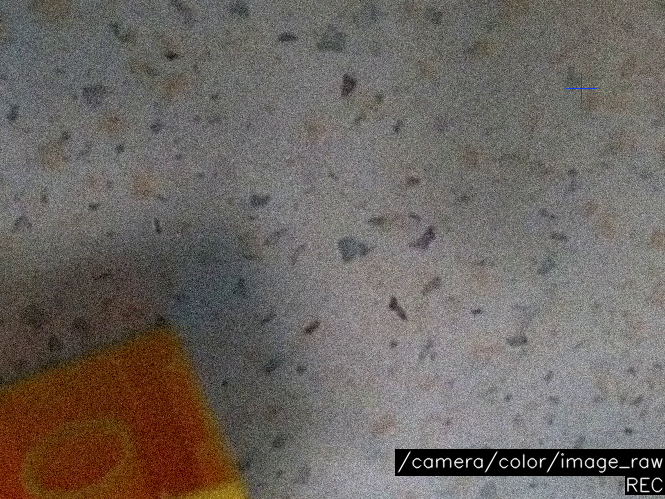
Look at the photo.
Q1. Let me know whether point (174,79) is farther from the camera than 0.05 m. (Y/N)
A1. Y

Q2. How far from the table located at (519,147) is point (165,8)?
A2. 0.049 m

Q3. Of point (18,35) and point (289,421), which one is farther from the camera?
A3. point (289,421)

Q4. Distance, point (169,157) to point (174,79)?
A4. 0.009 m

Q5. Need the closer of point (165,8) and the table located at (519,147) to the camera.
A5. point (165,8)

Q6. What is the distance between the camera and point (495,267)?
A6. 0.132 m

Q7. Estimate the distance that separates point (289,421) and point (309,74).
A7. 0.048 m

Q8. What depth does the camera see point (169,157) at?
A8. 0.108 m

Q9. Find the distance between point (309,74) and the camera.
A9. 0.110 m

